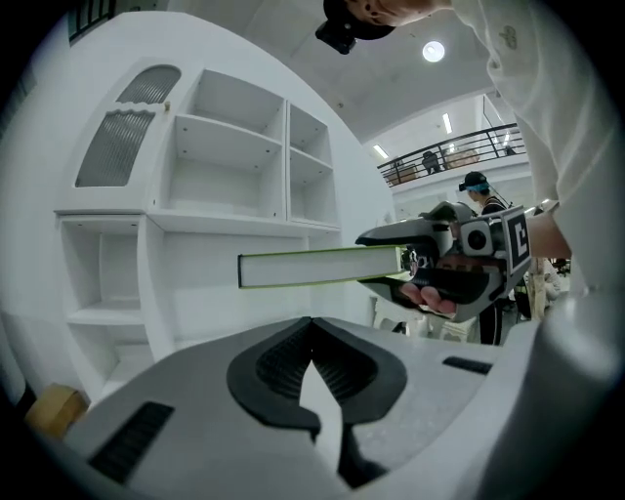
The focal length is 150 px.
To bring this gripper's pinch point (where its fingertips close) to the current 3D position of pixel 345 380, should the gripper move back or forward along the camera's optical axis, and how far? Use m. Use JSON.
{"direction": "back", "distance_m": 0.042}

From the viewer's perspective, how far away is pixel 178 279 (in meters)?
0.434

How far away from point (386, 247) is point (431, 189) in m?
3.123

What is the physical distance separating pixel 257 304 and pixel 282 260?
0.617 m

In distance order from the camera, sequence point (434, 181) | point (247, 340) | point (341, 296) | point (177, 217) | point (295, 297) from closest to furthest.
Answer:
point (247, 340) → point (177, 217) → point (341, 296) → point (295, 297) → point (434, 181)

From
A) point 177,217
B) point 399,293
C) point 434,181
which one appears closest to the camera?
point 399,293

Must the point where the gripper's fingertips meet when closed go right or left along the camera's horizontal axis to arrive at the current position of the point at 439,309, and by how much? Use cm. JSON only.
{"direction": "right", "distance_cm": 9.8}

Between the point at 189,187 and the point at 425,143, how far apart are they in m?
5.595

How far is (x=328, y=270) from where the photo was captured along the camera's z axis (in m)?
0.121

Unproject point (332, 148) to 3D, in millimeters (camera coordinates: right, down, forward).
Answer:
(107, -538, 714)

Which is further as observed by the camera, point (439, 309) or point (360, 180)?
point (360, 180)

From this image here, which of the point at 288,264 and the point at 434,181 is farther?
the point at 434,181

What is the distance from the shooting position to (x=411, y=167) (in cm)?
352.2

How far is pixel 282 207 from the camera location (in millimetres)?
488

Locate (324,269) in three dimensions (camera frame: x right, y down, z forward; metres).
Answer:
(0.010, 0.018, 0.120)

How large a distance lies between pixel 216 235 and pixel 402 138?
5.269 m

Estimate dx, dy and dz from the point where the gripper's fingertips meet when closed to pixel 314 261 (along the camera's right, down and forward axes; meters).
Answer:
(-0.006, -0.042, 0.010)

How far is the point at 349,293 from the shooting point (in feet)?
3.410

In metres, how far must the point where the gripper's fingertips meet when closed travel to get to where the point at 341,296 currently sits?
0.609

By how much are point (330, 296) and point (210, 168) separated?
828mm

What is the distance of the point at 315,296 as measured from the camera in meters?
0.796

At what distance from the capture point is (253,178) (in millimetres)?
654

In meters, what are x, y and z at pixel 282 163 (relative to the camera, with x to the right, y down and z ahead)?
(-0.112, -0.312, 0.498)

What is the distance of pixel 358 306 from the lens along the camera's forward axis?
3.643ft

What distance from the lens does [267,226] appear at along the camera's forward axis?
0.491 metres

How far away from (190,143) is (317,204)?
63.2 centimetres

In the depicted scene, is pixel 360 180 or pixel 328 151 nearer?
pixel 328 151
